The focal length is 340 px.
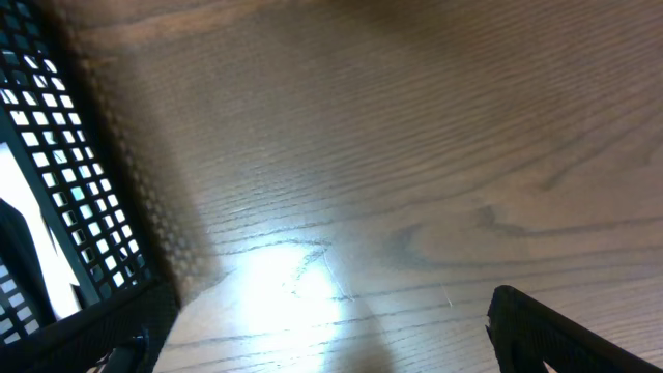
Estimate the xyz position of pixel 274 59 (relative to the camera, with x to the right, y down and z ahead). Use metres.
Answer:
(-0.040, -0.091, 0.244)

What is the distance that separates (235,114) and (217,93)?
0.020 m

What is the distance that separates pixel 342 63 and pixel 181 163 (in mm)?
144

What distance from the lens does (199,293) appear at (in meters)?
0.282

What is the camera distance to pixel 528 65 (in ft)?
0.800

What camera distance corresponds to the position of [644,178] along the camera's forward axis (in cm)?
26.0

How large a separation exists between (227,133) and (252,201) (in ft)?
0.184

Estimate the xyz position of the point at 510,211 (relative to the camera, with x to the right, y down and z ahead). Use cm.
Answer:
(14.5, 2.1, 26.6)

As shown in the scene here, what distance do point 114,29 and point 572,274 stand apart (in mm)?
405

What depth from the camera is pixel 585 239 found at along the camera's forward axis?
271 millimetres

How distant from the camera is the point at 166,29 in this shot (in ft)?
0.789

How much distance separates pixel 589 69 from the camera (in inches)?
9.61

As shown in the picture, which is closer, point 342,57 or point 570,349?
point 570,349

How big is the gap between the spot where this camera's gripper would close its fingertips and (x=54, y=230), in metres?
0.172

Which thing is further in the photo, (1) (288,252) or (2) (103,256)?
(1) (288,252)

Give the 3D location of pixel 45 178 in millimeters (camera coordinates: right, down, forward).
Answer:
(-155, -3, 182)

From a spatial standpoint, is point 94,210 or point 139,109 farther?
point 139,109

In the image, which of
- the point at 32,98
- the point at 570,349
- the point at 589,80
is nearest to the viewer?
the point at 570,349

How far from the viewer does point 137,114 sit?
253 mm

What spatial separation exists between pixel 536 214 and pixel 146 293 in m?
0.279

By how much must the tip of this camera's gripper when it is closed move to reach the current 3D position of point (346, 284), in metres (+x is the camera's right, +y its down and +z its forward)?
(0.015, 0.048, 0.185)

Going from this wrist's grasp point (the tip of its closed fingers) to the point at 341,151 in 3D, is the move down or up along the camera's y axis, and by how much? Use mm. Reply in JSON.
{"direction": "up", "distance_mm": 60}

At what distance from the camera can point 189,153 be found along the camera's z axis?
25.8 centimetres

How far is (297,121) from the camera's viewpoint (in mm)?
253

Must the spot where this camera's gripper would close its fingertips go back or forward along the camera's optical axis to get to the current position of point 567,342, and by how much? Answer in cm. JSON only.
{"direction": "back", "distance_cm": 2.9}

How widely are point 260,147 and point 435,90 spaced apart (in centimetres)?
13.8

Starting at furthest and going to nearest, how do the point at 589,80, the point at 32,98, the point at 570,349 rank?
the point at 589,80, the point at 32,98, the point at 570,349
